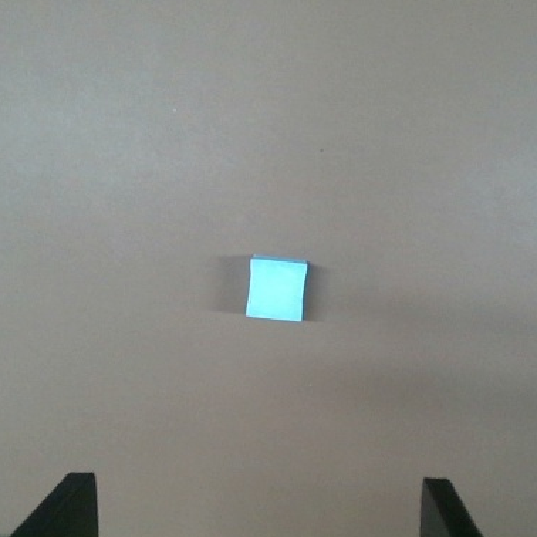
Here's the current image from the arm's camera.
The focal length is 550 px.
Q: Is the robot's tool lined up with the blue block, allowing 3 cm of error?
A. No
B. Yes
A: A.
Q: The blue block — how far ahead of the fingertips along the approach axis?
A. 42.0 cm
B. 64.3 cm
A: A.
